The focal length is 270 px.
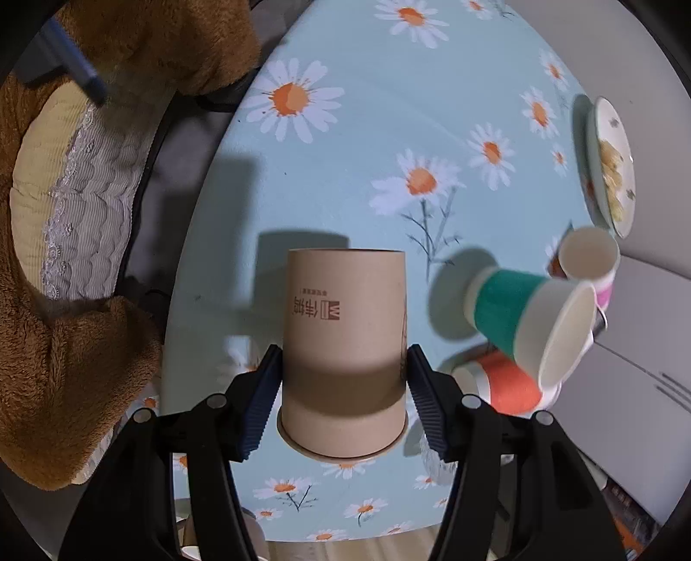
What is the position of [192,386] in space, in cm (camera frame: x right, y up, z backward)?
(-11.1, -7.4, -16.5)

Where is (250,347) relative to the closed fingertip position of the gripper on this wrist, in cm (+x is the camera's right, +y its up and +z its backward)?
(-6.2, -0.4, -3.8)

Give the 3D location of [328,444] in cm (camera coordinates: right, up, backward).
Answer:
(-0.6, -6.5, -9.6)

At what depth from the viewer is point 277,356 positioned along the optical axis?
0.367 ft

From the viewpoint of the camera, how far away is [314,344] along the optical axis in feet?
0.32

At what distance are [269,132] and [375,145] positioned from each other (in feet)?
0.22

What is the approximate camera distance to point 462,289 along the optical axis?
0.638 ft

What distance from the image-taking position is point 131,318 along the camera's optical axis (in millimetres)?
348

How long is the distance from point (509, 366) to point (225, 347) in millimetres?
219

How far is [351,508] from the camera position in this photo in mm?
257

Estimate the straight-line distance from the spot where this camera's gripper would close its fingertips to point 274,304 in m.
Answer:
0.06

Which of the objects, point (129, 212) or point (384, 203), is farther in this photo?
point (129, 212)

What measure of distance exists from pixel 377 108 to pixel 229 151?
0.10m

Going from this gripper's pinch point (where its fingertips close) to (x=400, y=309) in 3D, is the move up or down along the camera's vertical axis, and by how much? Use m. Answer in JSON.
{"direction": "up", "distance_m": 0.028}

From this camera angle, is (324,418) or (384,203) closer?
(324,418)

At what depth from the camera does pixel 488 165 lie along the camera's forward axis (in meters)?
0.17

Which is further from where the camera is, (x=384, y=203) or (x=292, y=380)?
(x=384, y=203)

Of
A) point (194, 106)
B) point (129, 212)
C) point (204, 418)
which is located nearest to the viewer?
point (204, 418)

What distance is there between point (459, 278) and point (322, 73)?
17.7 cm

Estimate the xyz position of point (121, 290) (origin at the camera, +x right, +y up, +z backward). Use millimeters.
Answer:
(-551, -8, -492)

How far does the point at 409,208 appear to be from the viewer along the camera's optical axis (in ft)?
0.55

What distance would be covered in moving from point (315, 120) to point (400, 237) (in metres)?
0.09

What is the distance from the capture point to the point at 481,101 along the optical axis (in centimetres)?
15.4

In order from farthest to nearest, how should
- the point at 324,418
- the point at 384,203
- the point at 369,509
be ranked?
the point at 369,509 > the point at 384,203 > the point at 324,418

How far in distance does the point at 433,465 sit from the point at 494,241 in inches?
8.53

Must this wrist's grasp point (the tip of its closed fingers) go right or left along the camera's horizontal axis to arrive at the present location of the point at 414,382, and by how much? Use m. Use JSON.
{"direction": "right", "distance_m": 0.029}

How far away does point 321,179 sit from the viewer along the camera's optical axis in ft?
0.49
